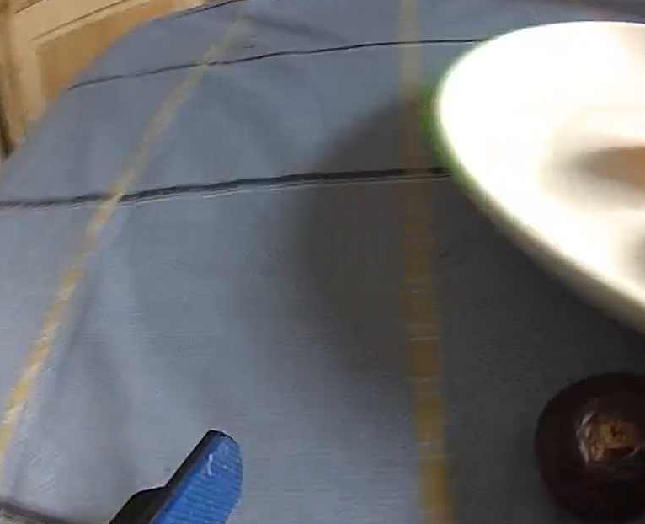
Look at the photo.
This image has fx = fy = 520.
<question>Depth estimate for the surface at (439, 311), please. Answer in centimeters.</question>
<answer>Around 16.8 cm.</answer>
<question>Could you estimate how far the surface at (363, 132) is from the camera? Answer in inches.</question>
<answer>I'd say 10.2 in.</answer>
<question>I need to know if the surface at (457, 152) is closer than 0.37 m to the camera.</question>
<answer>Yes</answer>
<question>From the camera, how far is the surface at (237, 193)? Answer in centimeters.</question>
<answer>About 24.1 cm from the camera.</answer>
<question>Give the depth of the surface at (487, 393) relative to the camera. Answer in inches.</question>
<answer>5.6 in.</answer>
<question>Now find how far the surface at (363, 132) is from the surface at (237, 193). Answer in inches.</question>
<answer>Straight line: 2.8 in.</answer>
